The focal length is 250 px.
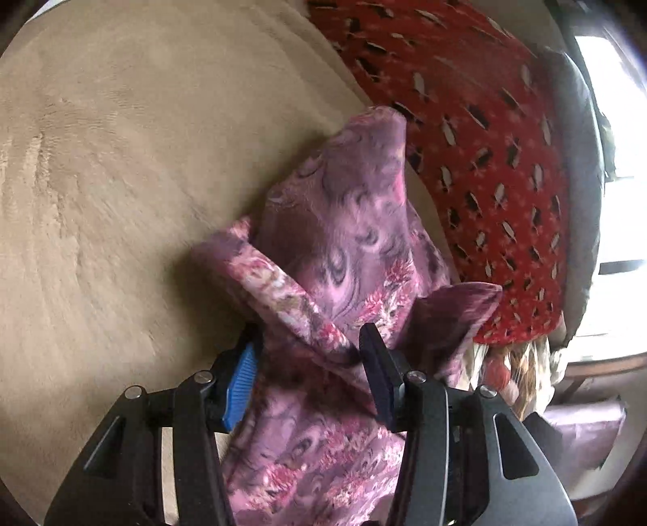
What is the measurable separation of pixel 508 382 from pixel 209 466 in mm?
1067

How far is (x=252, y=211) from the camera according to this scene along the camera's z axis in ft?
0.427

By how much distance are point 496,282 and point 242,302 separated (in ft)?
1.749

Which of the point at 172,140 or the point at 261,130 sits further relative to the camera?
the point at 261,130

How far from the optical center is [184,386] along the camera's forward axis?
0.067m

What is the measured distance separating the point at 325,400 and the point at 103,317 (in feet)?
0.459

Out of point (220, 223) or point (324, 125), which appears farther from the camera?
point (324, 125)

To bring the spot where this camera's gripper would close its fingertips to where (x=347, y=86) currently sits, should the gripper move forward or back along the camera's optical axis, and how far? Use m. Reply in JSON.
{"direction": "forward", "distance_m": 0.062}

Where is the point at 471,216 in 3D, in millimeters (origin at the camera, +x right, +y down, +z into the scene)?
(271, -82, 364)

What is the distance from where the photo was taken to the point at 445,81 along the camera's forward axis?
9.04 inches

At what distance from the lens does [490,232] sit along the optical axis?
0.363m

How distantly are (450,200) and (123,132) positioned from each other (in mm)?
430

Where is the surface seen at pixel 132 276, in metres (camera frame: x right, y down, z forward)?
(-0.076, 0.005, 0.084)

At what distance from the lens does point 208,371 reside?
0.077 meters

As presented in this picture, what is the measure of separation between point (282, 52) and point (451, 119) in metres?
0.251

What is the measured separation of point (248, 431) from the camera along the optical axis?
11.1 centimetres

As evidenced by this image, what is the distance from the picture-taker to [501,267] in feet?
1.307

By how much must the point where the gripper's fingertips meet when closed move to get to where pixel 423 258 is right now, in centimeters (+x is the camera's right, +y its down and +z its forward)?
(11.8, -4.1, 12.3)

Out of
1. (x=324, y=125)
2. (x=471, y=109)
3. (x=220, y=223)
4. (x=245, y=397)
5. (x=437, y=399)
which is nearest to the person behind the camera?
(x=437, y=399)

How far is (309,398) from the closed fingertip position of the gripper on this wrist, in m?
0.051

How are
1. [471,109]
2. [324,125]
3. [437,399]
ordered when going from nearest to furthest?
[437,399] < [324,125] < [471,109]

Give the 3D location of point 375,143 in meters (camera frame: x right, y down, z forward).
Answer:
(0.035, -0.070, 0.130)

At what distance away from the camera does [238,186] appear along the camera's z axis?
0.125m

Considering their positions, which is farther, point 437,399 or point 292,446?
point 292,446

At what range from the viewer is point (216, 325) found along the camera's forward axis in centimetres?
11.1

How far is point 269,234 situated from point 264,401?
0.293 ft

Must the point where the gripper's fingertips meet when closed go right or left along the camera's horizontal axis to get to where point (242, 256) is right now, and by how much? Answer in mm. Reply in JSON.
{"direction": "left", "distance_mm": 27}
